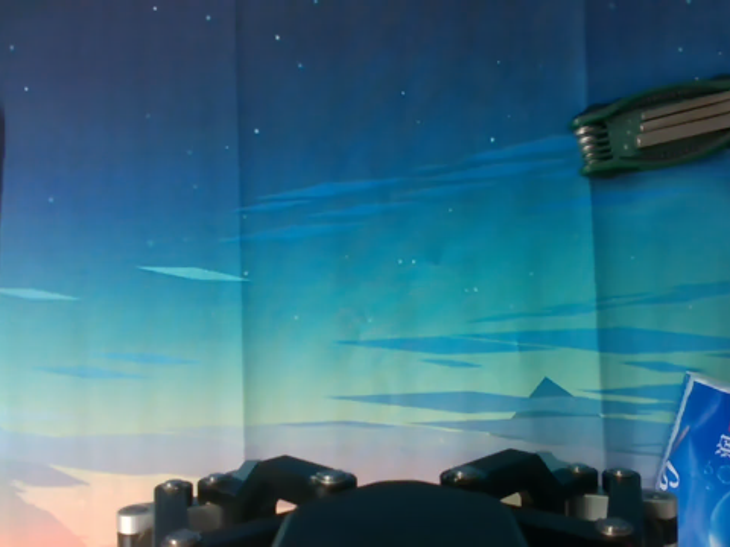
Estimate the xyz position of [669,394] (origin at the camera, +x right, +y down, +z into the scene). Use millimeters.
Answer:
(185, 73, 408)

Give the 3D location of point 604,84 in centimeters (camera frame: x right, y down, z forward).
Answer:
(14.6, -11.5, 41.0)

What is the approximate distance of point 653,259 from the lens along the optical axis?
16.09 inches

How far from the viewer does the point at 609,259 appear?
0.41 meters

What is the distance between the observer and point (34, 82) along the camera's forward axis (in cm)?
42.8

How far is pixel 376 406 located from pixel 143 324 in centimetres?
14.9

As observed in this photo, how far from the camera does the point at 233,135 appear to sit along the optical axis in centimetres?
42.2

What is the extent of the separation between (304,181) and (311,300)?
72mm

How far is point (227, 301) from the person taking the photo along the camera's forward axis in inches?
16.64

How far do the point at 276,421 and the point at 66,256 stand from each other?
16.1cm

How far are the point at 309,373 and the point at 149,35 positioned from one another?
226 mm

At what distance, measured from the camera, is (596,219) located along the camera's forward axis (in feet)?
1.35

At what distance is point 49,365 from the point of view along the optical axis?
1.404 ft

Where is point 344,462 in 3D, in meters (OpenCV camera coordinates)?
(-0.012, 0.115, 0.419)

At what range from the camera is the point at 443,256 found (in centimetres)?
41.6

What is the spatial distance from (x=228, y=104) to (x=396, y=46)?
4.23 inches

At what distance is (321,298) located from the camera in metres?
0.42

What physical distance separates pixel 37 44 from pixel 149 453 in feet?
0.84
